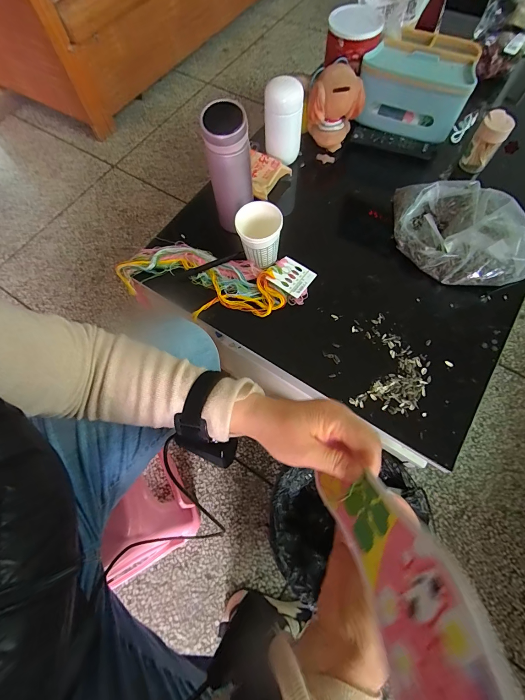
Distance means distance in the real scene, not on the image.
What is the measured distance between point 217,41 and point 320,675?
2.12 m

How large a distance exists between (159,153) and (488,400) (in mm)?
1398

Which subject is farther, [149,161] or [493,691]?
[149,161]

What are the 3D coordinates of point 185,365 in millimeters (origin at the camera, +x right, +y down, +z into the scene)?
(-81, 17, 322)

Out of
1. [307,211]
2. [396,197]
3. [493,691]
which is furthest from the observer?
[307,211]

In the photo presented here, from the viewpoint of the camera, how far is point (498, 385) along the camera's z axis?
804 mm

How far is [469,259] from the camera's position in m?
0.49

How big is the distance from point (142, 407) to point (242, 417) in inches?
4.05

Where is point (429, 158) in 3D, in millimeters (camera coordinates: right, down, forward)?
(329, -378, 605)

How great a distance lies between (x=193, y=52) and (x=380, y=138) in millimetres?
1351

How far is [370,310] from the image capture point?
0.50 metres

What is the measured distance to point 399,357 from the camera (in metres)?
0.47

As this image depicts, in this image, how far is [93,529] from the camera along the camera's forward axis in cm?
41.0

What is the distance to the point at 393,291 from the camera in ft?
1.69

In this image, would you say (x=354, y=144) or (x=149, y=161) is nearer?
(x=354, y=144)

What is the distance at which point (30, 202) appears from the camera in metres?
1.12

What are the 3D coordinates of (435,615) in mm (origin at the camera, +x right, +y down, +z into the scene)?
(93, 143, 165)

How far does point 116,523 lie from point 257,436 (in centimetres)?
37.3

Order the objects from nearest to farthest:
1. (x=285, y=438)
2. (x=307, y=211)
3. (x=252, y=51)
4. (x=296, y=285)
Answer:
(x=285, y=438) < (x=296, y=285) < (x=307, y=211) < (x=252, y=51)

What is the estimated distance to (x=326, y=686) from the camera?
21.4cm

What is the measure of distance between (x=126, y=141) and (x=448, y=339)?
1378 millimetres

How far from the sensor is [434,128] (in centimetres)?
59.3

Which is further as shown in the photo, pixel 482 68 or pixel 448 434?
pixel 482 68
